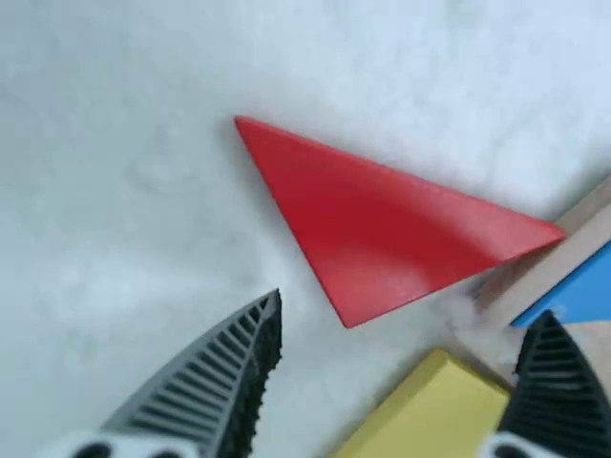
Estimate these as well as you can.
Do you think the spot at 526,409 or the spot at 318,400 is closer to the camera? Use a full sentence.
The nearer to the camera, of the spot at 526,409 and the spot at 318,400, is the spot at 526,409.
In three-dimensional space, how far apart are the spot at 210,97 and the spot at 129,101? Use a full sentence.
The spot at 210,97 and the spot at 129,101 sit about 2.1 centimeters from each other.
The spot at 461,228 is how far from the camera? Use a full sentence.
The spot at 461,228 sits 12.2 centimeters from the camera.
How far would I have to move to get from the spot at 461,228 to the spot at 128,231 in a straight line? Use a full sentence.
The direct distance between the spot at 461,228 and the spot at 128,231 works out to 9.5 centimeters.
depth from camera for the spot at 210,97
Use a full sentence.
In camera coordinates, the spot at 210,97 has a depth of 11.4 centimeters.
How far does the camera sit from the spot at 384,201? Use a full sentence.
Judging by eye, the spot at 384,201 is 11.9 centimeters from the camera.
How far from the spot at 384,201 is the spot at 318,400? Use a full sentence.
Taking depth into account, the spot at 318,400 and the spot at 384,201 are 7.7 centimeters apart.
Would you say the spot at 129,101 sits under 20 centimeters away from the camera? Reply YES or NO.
YES
